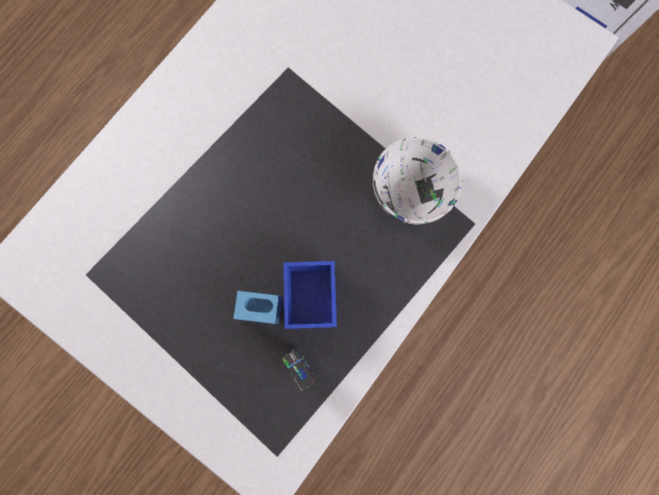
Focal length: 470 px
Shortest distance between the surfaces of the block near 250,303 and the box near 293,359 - 47 mm
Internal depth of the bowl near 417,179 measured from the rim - 66 mm
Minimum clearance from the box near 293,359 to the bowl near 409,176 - 242 mm
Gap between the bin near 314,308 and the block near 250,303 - 9 mm
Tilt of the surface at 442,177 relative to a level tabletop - 55 deg
